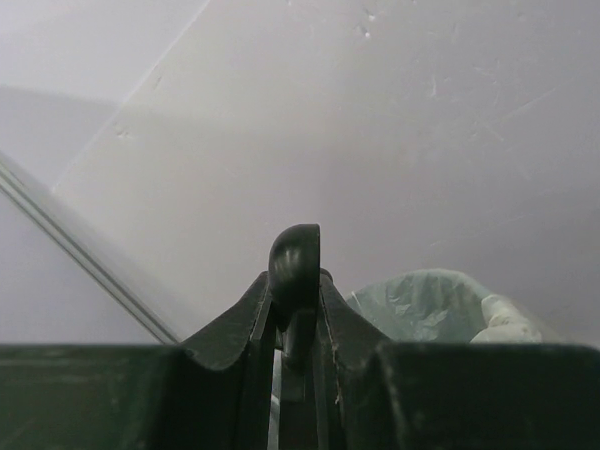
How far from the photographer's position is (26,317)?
727 millimetres

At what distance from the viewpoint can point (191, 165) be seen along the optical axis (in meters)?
0.563

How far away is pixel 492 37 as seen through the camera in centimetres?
32.8

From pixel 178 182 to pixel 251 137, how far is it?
6.59 inches

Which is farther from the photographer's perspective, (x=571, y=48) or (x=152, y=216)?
(x=152, y=216)

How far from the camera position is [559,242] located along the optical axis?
0.403 meters

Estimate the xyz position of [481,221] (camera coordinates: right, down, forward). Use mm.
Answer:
(198, -4, 427)

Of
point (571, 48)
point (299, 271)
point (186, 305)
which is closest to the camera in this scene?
point (299, 271)

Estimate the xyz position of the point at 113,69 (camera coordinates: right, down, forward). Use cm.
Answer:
(-24.8, -20.7, 52.3)

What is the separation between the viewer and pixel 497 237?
43.0 centimetres

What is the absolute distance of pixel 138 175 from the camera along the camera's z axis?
62.5 centimetres

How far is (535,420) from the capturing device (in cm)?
3.0

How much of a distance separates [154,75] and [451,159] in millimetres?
374

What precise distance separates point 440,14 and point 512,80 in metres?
0.084

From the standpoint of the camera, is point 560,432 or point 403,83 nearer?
point 560,432

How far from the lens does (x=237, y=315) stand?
99 millimetres

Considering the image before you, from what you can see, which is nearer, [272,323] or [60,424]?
[60,424]

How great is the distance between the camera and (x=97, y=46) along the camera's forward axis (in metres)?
0.512

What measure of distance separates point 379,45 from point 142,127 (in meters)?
0.357

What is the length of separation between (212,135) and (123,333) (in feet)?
1.809

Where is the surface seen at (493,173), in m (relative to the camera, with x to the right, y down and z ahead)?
(0.193, -0.051, 0.392)

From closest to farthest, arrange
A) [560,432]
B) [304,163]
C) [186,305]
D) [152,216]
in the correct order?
[560,432], [304,163], [152,216], [186,305]

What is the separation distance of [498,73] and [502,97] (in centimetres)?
2.2
